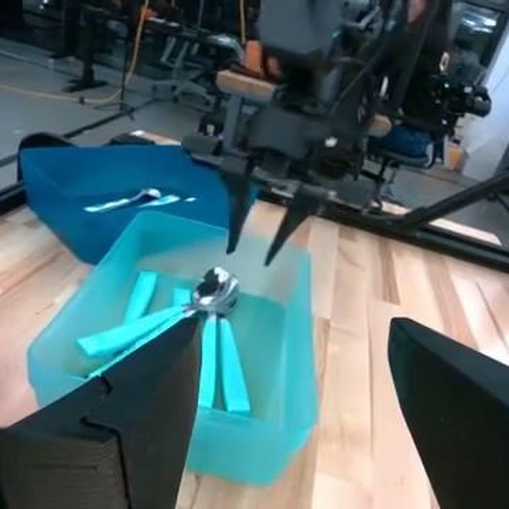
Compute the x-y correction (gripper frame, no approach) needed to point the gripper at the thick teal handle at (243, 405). 1.8 centimetres to the left, then 16.9 centimetres down
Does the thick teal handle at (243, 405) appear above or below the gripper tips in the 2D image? below
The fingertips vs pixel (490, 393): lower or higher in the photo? higher
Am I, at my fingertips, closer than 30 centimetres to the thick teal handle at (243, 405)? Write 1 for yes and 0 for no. 1
